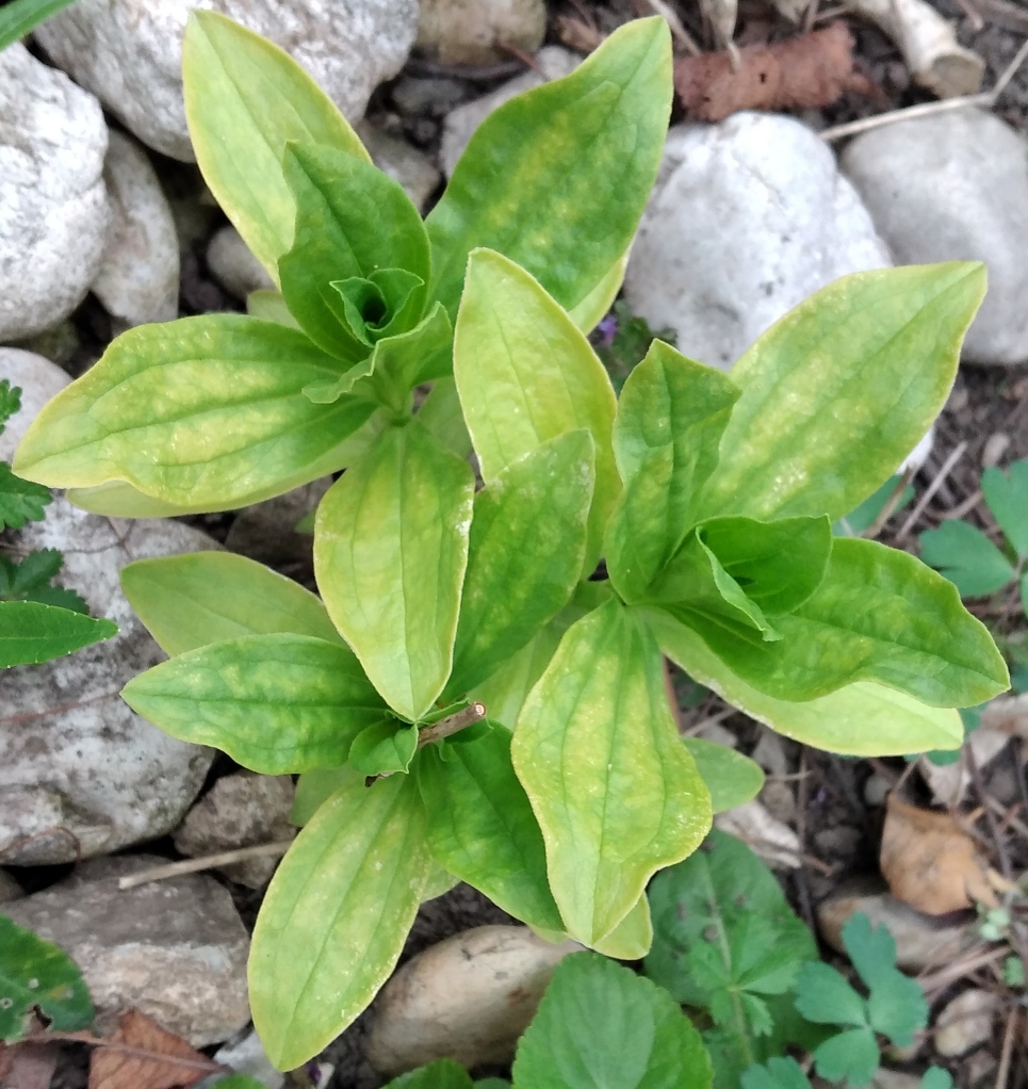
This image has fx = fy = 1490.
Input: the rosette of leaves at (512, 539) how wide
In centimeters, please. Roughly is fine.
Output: 20 cm
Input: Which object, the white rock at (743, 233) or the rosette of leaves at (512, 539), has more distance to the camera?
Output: the white rock
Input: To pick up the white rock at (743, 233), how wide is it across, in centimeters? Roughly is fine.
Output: 6 cm
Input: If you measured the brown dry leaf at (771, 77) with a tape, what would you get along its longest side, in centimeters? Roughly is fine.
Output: 5 cm
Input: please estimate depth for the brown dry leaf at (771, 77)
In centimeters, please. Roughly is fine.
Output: 40 cm
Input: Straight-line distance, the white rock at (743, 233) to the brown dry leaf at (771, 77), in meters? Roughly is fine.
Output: 0.05 m
